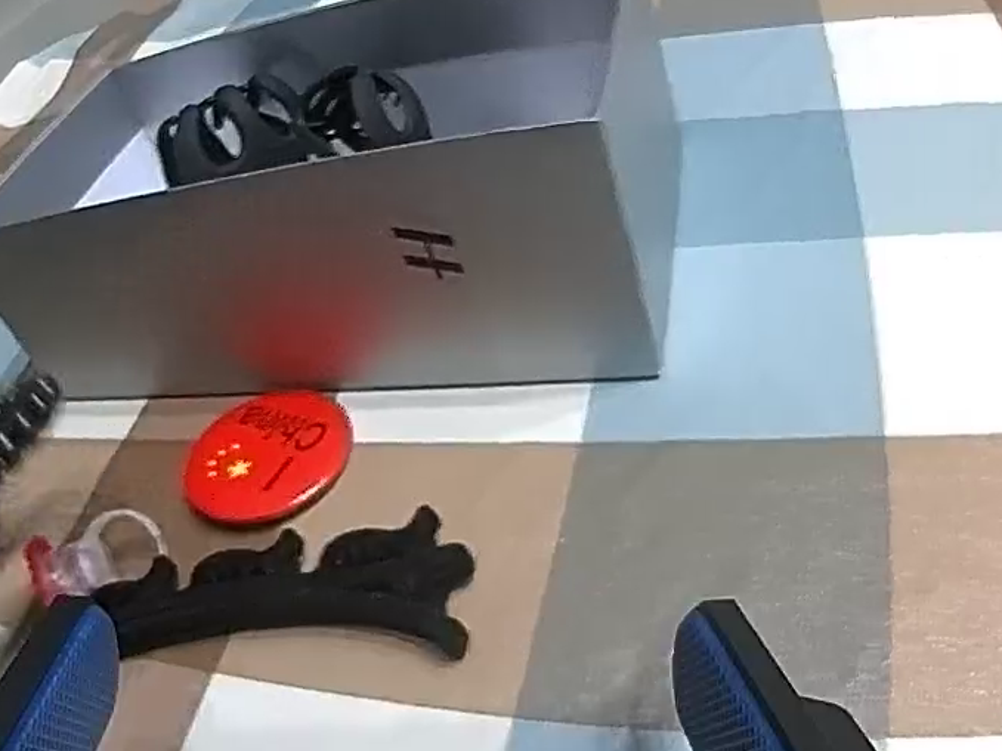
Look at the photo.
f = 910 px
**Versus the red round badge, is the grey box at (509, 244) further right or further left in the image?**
Right

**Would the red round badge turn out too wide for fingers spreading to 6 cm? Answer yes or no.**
No

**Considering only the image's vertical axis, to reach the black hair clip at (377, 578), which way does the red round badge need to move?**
Down

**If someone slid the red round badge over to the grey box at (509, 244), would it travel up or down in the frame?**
Up

